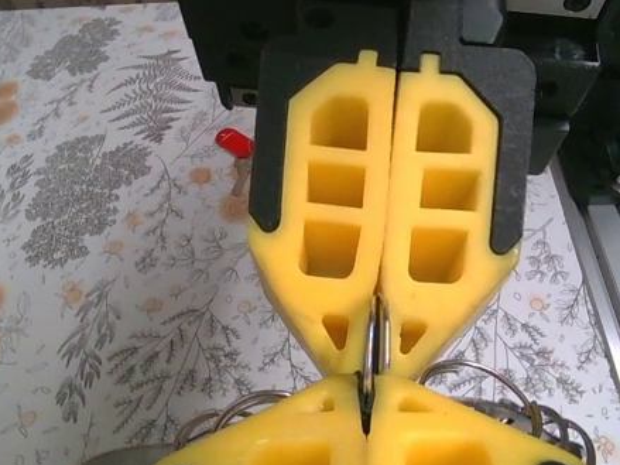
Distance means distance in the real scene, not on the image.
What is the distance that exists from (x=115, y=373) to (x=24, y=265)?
13.5 cm

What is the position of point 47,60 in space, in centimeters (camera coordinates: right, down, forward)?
(-29.6, -19.5, 63.4)

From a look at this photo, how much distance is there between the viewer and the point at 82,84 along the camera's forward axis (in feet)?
1.953

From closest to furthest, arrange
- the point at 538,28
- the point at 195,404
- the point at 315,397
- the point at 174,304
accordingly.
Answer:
the point at 315,397 → the point at 538,28 → the point at 195,404 → the point at 174,304

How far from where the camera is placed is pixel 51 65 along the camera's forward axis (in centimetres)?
62.4

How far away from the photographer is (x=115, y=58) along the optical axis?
622 mm

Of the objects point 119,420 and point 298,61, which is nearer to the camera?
point 298,61

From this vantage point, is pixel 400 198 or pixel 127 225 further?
pixel 127 225

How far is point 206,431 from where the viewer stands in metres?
0.342

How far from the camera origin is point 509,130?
101 millimetres

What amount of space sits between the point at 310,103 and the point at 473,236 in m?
0.040

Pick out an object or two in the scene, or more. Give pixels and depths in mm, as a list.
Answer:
- red-headed key [229, 142]: 503 mm

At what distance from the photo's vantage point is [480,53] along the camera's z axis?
0.104 m

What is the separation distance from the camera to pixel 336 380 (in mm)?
88

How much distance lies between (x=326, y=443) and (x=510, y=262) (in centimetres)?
4.9

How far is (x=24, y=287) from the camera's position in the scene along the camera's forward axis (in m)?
0.432

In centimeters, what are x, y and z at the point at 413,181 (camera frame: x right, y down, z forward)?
(1.9, -0.9, 10.0)

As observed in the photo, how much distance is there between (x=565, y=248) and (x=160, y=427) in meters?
0.301
